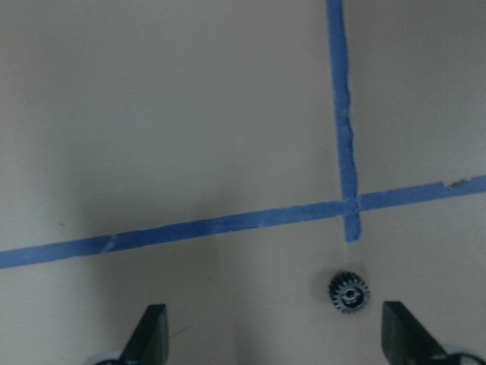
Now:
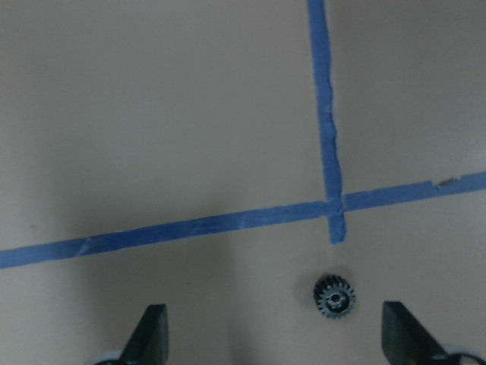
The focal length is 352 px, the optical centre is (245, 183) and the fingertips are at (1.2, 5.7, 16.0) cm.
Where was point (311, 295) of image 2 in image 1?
[327, 291]
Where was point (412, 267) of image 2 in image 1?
[424, 265]
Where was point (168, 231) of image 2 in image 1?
[191, 229]
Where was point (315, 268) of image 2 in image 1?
[330, 265]
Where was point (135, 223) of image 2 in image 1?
[159, 221]
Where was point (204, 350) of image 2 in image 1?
[222, 343]
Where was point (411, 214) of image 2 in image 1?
[424, 213]
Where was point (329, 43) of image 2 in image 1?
[347, 50]
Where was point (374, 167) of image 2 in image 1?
[389, 169]
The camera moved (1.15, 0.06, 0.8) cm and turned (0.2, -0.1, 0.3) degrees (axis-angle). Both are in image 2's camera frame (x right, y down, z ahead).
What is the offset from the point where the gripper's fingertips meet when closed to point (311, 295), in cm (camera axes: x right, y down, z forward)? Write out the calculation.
Same point in image 1: (327, 291)
Lens distortion: small
Without the rotation = (327, 291) rotated by (-0.2, 0.1, -0.3) degrees = (328, 292)
Shift in x = 328 − 311 = 17 px
Pixels from centre = 328 − 245 = 83 px
Depth = (focal length × move right − pixels from centre × move ahead) ÷ shift = (352 × 1.15 − 83 × 0.8) ÷ 17 = (404.8 − 66.4) ÷ 17 = 338.4 ÷ 17 = 19.9 cm
Right of the camera = (x − centre x) × depth ÷ focal length = (311 − 245) × 19.9 ÷ 352 = 3.7 cm
Down from the camera = (y − centre y) × depth ÷ focal length = (295 − 183) × 19.9 ÷ 352 = 6.3 cm
Offset = (right, down, depth) − fingertips = (3.7, 6.3, 19.9) − (1.2, 5.7, 16.0) = (2.5, 0.6, 3.9) cm
If I closed now, would that point be between the fingertips? no
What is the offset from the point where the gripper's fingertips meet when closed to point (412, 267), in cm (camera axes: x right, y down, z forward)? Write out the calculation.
Same point in image 1: (424, 265)
Lens distortion: small
Without the rotation = (424, 265) rotated by (-0.2, 0.1, -0.3) degrees = (425, 265)
Shift in x = 425 − 412 = 13 px
Pixels from centre = 425 − 245 = 180 px
Depth = (focal length × move right − pixels from centre × move ahead) ÷ shift = (352 × 1.15 − 180 × 0.8) ÷ 13 = (404.8 − 144) ÷ 13 = 260.8 ÷ 13 = 20.1 cm
Right of the camera = (x − centre x) × depth ÷ focal length = (412 − 245) × 20.1 ÷ 352 = 9.5 cm
Down from the camera = (y − centre y) × depth ÷ focal length = (267 − 183) × 20.1 ÷ 352 = 4.8 cm
Offset = (right, down, depth) − fingertips = (9.5, 4.8, 20.1) − (1.2, 5.7, 16.0) = (8.3, -0.9, 4.1) cm
If I closed now, would that point be between the fingertips? no
